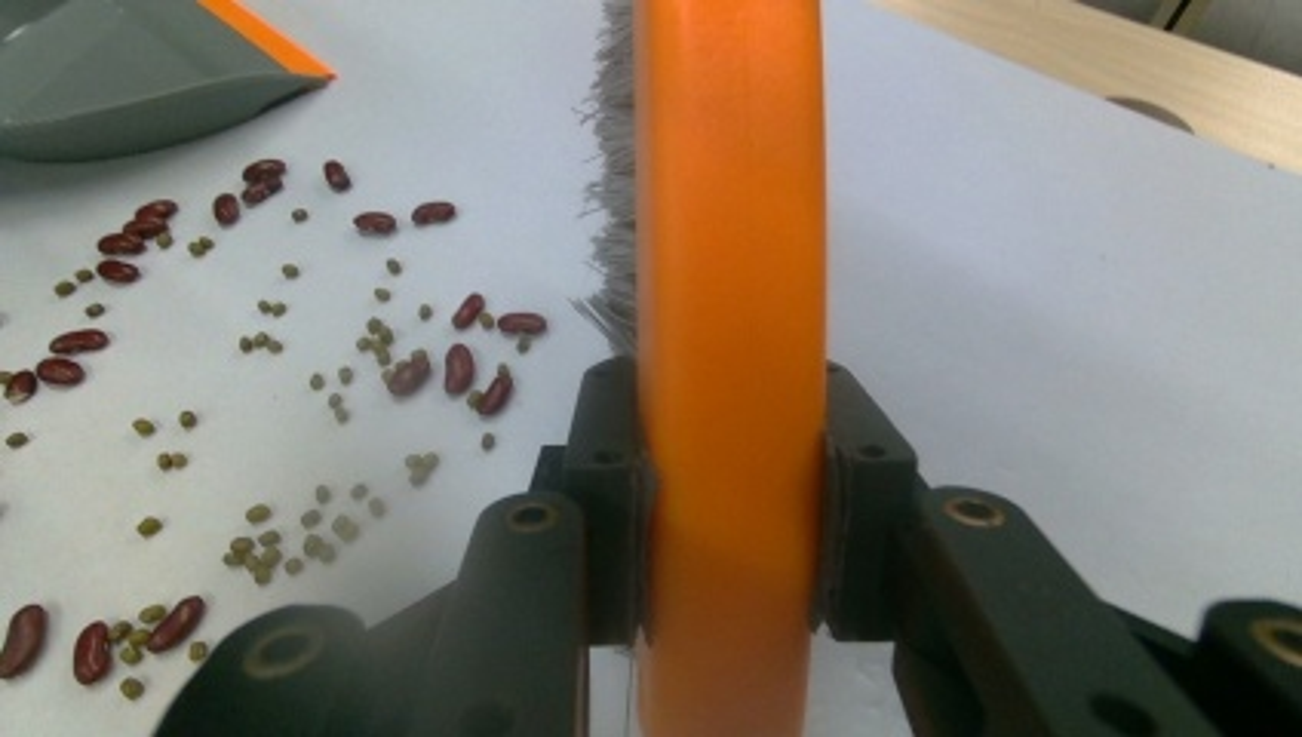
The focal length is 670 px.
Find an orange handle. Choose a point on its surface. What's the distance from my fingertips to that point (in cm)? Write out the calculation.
Where the fingertips would meet: at (702, 418), depth: about 11.2 cm
Orange handle: at (729, 53), depth: about 7.6 cm
Ahead = object depth - fingertip depth = 7.6 - 11.2 = -3.6 cm
Right of the fingertips: about 0.0 cm
Down from the fingertips: about -4.4 cm
Distance = sqrt(ahead^2 + right^2 + down^2) = sqrt((-3.6)^2 + 0.0^2 + (-4.4)^2) = 5.7 cm
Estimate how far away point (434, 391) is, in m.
0.209
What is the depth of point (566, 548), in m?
0.066
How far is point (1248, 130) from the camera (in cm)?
28.1
